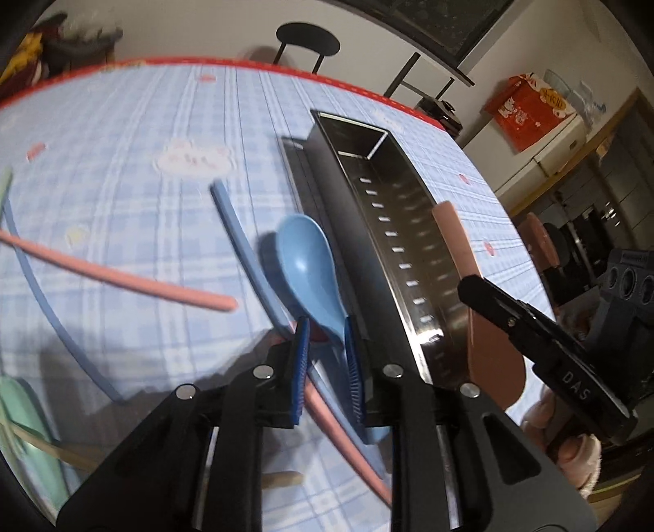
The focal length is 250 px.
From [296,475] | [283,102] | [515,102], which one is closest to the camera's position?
[296,475]

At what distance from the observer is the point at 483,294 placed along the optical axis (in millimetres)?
125

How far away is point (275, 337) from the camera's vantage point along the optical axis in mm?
135

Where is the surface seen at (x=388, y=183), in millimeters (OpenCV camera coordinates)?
(63, -82, 246)

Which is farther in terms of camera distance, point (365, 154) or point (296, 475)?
point (365, 154)

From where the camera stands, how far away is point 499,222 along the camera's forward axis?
15.33 inches

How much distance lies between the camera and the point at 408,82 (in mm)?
1115

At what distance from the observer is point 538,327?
10.0cm

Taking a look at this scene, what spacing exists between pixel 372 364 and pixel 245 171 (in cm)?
16.8

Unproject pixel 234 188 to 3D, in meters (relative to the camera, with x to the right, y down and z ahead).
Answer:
(-0.069, -0.054, 0.171)

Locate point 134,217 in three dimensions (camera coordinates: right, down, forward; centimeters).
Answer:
(-12.5, -2.9, 12.6)

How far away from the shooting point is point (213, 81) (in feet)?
0.765

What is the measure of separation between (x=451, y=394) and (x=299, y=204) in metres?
0.164

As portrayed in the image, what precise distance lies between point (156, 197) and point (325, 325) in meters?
0.140

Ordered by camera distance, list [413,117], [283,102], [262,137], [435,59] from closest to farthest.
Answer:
[262,137] < [283,102] < [413,117] < [435,59]

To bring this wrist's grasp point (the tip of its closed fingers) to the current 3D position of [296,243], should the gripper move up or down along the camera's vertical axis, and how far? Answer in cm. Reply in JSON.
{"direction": "up", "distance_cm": 4.6}

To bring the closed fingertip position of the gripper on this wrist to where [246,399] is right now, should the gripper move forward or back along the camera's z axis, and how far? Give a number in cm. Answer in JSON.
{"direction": "back", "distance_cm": 6.4}

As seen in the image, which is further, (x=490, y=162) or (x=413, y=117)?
(x=490, y=162)

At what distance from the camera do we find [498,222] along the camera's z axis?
0.386 metres

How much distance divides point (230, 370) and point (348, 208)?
12.4 centimetres

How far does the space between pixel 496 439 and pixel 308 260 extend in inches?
5.30

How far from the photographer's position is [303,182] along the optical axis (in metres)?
0.204

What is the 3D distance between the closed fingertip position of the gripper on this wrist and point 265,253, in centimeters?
6.3

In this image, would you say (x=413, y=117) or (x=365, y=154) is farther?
(x=413, y=117)

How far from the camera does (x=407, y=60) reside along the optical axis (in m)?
0.972

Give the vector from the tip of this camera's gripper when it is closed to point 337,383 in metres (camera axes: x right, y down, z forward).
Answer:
(0.006, 0.036, 0.006)

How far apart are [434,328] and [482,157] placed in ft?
5.890
